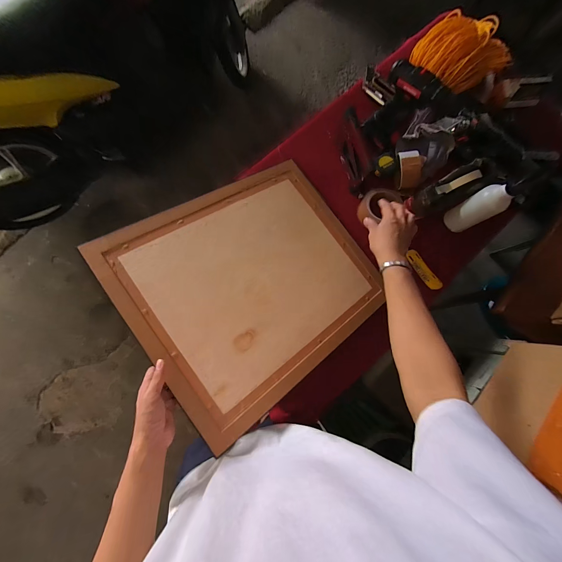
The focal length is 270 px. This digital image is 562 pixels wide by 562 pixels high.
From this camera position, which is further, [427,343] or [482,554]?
[427,343]

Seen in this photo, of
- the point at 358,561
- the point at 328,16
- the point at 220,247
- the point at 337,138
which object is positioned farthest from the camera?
the point at 328,16

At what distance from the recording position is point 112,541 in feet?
1.110

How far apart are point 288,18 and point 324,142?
1.561 metres

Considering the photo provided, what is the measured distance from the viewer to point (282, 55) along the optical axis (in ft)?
5.156

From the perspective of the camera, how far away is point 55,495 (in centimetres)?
130.8

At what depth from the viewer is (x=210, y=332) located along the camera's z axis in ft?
1.760

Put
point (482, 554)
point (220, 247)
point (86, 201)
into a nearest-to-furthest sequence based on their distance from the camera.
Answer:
point (482, 554) → point (220, 247) → point (86, 201)

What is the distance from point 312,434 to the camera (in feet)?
1.564

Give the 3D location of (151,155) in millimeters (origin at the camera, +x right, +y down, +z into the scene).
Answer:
(-698, -679, 1438)

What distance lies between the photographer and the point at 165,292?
528 millimetres

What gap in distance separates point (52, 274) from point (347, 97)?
5.247 ft

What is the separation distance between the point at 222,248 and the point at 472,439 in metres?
0.516

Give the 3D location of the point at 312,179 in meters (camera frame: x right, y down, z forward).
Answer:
(0.089, -0.290, 0.762)

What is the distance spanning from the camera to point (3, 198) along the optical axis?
105.8cm

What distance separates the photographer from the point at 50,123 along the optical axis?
3.327 ft

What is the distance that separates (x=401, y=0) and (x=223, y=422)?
230.8 cm

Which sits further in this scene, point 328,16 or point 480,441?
point 328,16

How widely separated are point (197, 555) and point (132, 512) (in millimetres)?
136

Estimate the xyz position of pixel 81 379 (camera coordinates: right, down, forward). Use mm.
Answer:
(-977, 484, 1302)

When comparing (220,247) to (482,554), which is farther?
(220,247)

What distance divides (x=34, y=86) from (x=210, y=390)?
1220 mm

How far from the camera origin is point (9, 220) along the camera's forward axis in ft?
3.559
